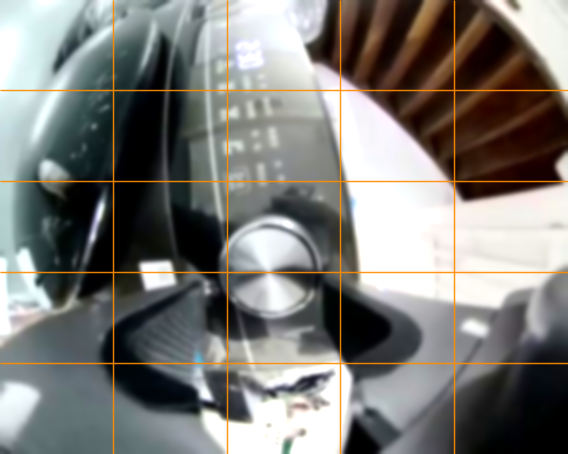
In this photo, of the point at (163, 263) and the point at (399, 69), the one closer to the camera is the point at (163, 263).
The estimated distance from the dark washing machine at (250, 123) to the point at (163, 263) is five inches.
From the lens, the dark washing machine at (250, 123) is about five inches away.
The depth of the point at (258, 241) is four inches.
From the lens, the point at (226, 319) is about five inches away.
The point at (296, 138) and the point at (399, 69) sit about sixty-five inches from each other.
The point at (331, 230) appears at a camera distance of five inches.
